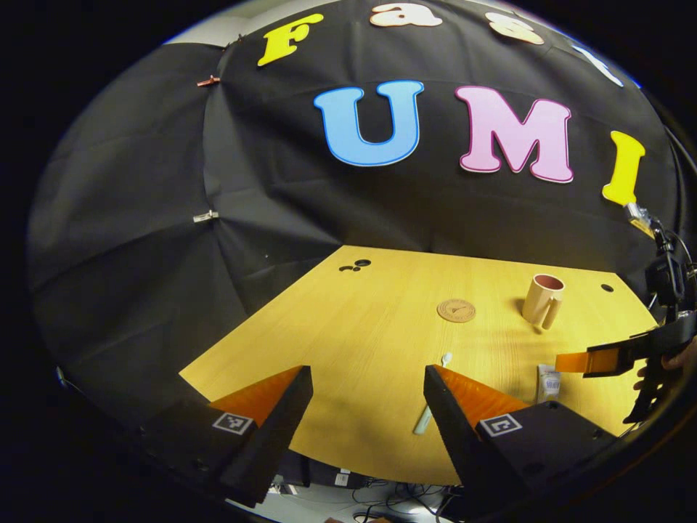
distant one of the surface at <298, 229>, the surface at <433, 155> ... the surface at <298, 229>
more remote of the surface at <471, 412> and the surface at <267, 266> ... the surface at <267, 266>
the surface at <544, 357>-to-surface at <276, 280> depth gap ... 0.626 m
the surface at <345, 221> distance from lens ... 0.829 m
